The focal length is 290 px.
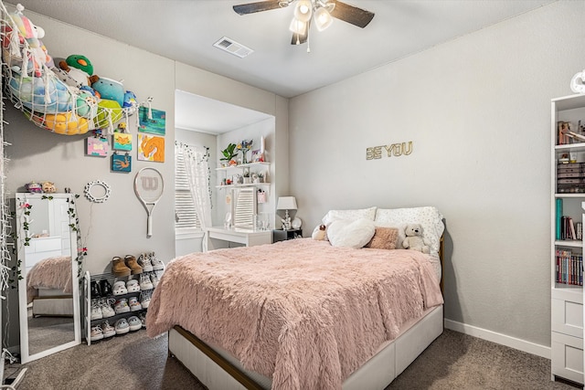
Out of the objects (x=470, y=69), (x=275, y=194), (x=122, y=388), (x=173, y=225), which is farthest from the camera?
(x=275, y=194)

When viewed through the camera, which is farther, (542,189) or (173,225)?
(173,225)

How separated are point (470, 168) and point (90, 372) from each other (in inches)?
134

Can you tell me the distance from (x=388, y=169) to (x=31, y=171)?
3.28 metres

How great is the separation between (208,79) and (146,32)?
0.90 metres

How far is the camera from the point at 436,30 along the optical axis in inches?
102

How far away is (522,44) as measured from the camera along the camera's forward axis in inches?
93.0

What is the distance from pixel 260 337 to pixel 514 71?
279 cm

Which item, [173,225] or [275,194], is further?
[275,194]

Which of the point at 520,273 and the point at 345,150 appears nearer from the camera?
the point at 520,273

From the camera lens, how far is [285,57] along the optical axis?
3.10 m

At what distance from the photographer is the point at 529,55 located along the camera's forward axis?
2.33m

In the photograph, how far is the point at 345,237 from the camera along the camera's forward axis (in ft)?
8.91

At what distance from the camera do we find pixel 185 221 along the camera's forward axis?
4.84m

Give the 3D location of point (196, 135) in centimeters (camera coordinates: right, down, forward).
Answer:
(-169, -105, 514)

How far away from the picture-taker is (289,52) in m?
2.98

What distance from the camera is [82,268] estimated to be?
2.58m

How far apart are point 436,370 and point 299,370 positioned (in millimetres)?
1369

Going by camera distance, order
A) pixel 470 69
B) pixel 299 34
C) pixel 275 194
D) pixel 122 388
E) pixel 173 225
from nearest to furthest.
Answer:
pixel 122 388
pixel 299 34
pixel 470 69
pixel 173 225
pixel 275 194

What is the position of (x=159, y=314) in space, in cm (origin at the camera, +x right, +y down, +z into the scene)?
(-93, 83, 203)

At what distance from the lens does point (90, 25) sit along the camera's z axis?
8.35 ft

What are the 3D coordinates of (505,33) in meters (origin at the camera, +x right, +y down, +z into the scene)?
(1.79, -1.35, 2.44)

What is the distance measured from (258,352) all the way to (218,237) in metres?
3.27
